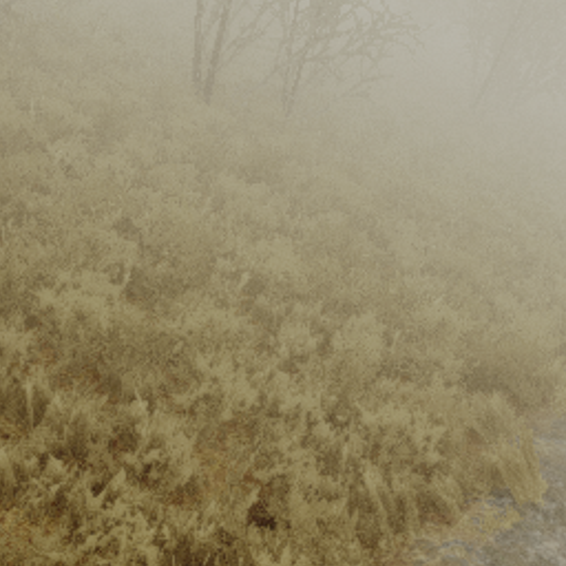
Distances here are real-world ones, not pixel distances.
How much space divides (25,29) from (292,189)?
5595 mm

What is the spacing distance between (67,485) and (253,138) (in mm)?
8600

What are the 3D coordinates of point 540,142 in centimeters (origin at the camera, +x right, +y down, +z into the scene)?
(769, -413, 2116)

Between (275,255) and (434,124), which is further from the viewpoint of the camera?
(434,124)

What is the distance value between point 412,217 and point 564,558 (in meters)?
7.00

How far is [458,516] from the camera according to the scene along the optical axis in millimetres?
4637

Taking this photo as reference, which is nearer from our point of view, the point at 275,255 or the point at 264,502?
the point at 264,502

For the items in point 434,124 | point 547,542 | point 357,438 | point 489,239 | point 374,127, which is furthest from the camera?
point 434,124

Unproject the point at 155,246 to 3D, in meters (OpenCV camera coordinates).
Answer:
(-1.19, -0.33, 6.72)

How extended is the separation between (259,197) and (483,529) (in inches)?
228

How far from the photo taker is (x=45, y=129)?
843 cm

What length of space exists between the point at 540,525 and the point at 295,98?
11432mm

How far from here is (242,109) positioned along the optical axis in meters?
12.7

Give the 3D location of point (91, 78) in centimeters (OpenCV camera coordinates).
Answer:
(-298, -318, 1133)

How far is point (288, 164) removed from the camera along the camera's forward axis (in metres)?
10.7

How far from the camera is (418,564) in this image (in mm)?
4190

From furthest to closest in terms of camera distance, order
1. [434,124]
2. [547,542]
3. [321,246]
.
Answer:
1. [434,124]
2. [321,246]
3. [547,542]

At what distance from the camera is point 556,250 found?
10.7 m

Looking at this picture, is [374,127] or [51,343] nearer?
[51,343]

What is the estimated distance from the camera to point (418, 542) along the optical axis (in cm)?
445

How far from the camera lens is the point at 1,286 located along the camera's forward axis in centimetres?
533

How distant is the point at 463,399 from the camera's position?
6270mm

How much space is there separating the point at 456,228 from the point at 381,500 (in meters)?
7.14
